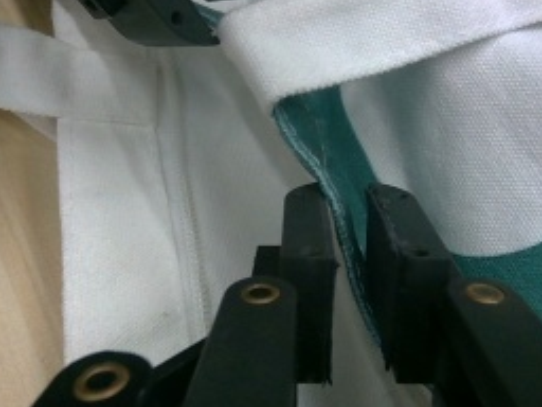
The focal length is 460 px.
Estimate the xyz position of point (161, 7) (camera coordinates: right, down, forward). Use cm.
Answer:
(-2.3, -4.1, 9.7)

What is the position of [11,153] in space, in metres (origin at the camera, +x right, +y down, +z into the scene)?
(-0.080, -0.015, 0.148)

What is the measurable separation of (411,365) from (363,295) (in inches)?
0.75

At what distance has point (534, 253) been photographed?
8.7 cm

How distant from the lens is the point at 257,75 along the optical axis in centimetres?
9.0

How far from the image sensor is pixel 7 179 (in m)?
0.14

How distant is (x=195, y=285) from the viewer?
12.4 centimetres

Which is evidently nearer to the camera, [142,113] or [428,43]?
[428,43]

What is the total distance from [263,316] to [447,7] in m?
0.07

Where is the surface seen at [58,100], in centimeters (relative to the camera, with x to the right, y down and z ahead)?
(-6.1, -2.9, 13.6)

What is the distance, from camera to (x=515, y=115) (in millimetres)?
98

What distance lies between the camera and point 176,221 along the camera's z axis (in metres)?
0.13

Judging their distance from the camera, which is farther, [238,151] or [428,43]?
[238,151]

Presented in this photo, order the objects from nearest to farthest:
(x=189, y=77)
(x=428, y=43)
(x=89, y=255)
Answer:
(x=428, y=43) → (x=89, y=255) → (x=189, y=77)

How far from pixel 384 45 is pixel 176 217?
0.232 feet

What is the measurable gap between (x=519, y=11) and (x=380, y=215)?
5.7 cm

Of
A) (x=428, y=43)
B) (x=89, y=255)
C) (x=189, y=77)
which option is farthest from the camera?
(x=189, y=77)

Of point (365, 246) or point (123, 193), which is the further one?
point (123, 193)

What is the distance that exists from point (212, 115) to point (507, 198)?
0.09 m

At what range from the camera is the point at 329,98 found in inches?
5.00

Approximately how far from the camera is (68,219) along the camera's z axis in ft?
0.40

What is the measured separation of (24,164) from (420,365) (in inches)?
5.10

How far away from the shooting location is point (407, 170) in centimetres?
10.3
